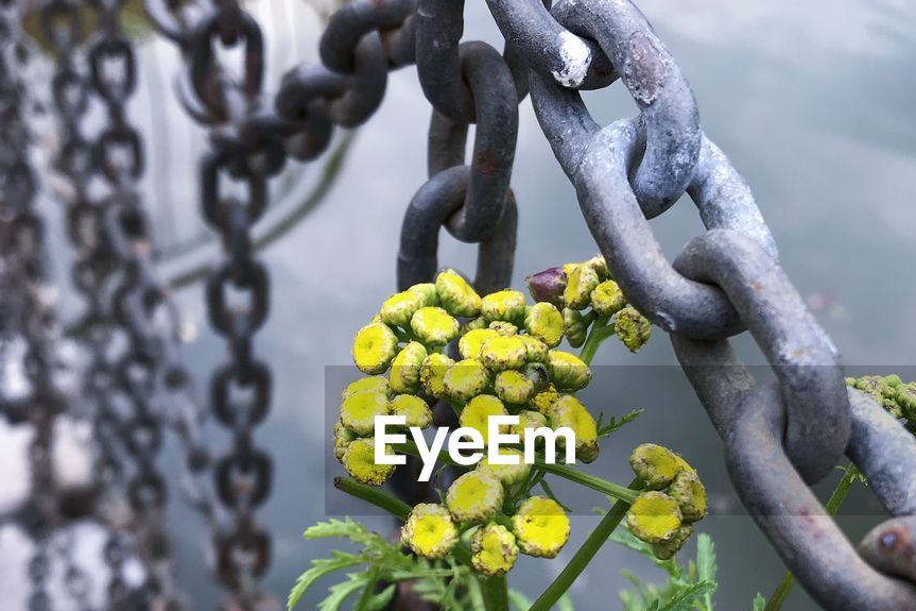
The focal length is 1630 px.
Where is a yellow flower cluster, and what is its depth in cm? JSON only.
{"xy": [513, 387], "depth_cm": 27.4}
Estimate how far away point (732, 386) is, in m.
0.237
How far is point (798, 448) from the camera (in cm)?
22.9
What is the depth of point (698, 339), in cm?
24.0
